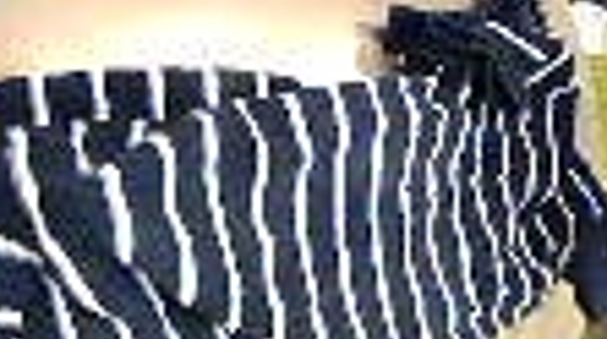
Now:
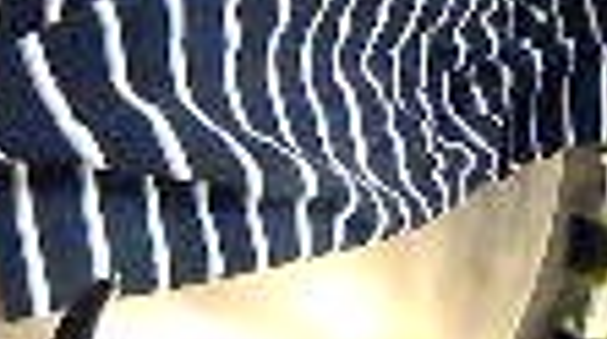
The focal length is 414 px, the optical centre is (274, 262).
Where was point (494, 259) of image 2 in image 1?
out of view
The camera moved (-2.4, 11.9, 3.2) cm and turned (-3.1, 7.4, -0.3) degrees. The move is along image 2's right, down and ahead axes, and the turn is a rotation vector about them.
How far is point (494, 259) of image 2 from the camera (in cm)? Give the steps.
Match in image 1: out of view, so can't triangulate
Depth by eye ≈ 41.3 cm
